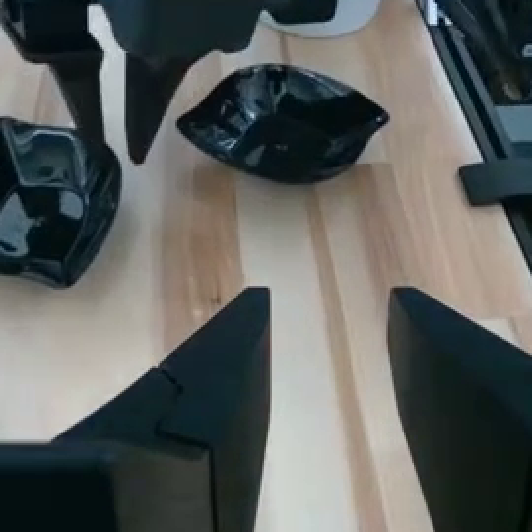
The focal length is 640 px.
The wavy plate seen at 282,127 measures 9.0 centimeters across.
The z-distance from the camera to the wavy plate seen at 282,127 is 34.1 centimeters.
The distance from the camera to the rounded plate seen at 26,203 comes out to 30.7 centimeters.
